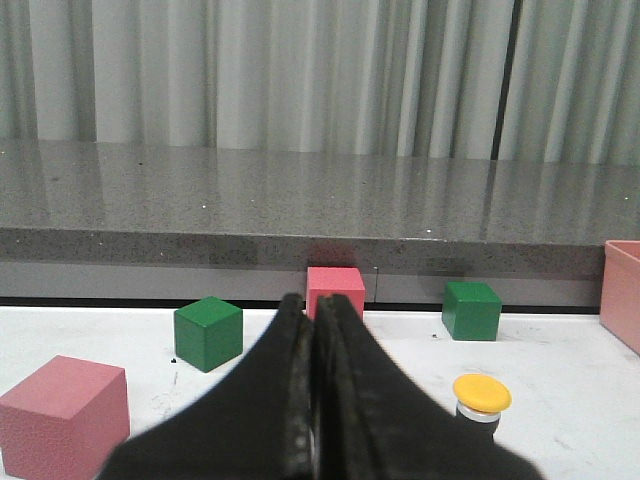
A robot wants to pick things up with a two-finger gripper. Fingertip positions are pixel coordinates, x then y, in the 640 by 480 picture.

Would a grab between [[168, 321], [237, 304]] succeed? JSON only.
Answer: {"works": false, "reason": "misses"}

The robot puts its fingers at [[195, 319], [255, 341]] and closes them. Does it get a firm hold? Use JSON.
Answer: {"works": true}

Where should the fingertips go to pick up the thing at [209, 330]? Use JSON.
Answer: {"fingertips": [[159, 333], [236, 356]]}

